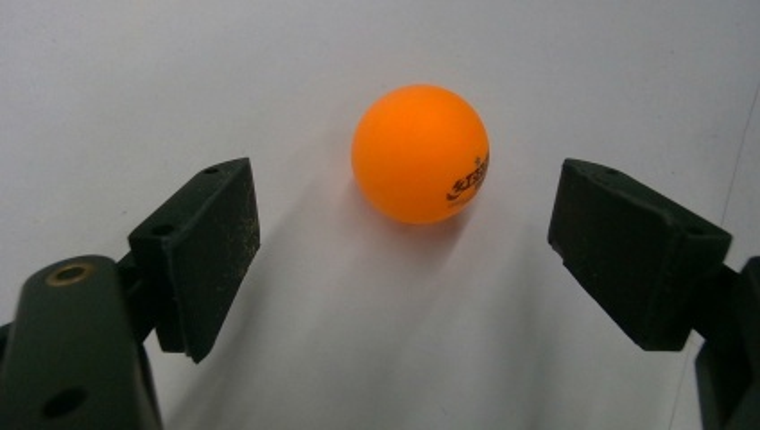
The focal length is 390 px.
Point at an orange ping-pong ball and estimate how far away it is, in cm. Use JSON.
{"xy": [422, 154], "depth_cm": 9.7}
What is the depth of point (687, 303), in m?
0.068
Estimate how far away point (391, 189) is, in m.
0.102
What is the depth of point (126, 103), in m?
0.130
